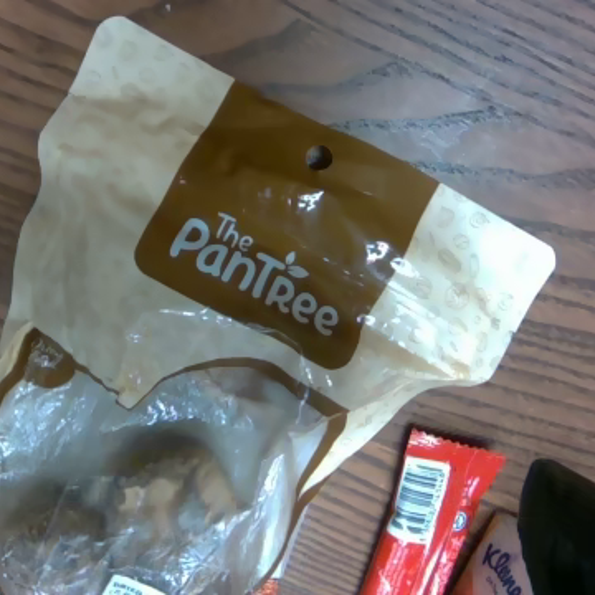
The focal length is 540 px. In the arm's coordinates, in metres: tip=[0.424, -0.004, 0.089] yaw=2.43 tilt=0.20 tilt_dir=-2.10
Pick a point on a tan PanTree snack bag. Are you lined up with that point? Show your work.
Tan PanTree snack bag: at (265, 283)
Spot straight below the gripper: (237, 355)
Offset right in the image ~ 0.007 m
Offset up in the image ~ 0.022 m
Image right, in the arm's axes = (cos(yaw), sin(yaw)) = (cos(2.43), sin(2.43)) = (-0.757, 0.653)
Image up, in the arm's axes = (-sin(yaw), cos(yaw)) = (-0.653, -0.757)
Move = offset right * image right + offset up * image up = 0.007 * (-0.757, 0.653) + 0.022 * (-0.653, -0.757) = (-0.020, -0.012) m
Goal = tip + move = (0.424, -0.004) + (-0.020, -0.012) = (0.404, -0.016) m
Distance to move = sqrt((-0.020)**2 + (-0.012)**2) = 0.023 m
Lined up (within 0.02 m)? 0.023 >= 0.02, so no
